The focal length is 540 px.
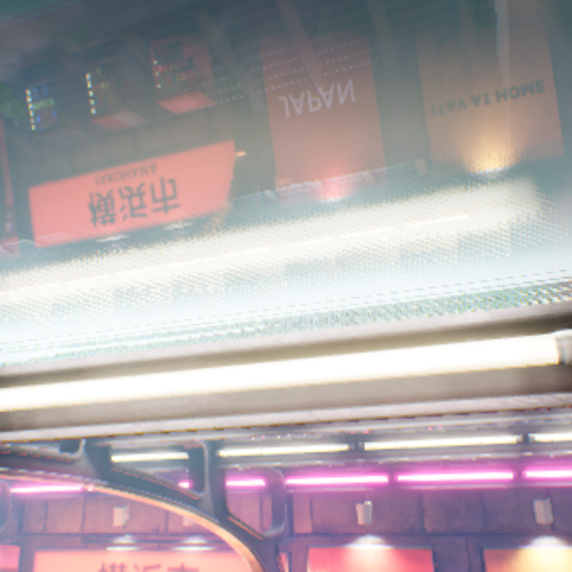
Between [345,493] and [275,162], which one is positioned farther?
[275,162]

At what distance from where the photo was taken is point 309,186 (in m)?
19.2

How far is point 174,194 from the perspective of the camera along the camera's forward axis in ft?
52.6

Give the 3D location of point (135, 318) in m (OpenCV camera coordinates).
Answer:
(-11.29, 2.41, 41.59)

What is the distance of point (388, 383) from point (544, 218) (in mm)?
16919

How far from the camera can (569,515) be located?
10.0 meters

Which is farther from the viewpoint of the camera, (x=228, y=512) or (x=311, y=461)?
(x=228, y=512)

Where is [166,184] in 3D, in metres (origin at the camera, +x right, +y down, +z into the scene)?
(-3.34, -2.87, 15.41)

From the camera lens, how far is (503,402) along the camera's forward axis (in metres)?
1.38

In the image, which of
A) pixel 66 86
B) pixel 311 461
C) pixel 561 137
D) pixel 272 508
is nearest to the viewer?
pixel 311 461

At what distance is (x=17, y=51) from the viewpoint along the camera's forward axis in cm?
1280

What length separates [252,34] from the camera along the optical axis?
40.4 feet

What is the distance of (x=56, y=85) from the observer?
1392 cm

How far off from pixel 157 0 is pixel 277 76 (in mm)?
3217

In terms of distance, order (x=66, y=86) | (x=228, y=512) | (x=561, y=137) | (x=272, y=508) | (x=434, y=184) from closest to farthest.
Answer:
(x=228, y=512) < (x=272, y=508) < (x=561, y=137) < (x=66, y=86) < (x=434, y=184)

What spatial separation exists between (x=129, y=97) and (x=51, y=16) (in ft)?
8.02

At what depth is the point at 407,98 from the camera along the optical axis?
1269cm

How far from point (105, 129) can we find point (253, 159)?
457 cm

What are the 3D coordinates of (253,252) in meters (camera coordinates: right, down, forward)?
(-1.17, -1.30, 20.61)

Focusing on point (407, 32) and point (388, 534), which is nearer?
point (388, 534)

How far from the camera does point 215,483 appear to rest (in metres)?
8.65

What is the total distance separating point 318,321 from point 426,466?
24818 mm

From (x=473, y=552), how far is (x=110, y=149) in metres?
13.7
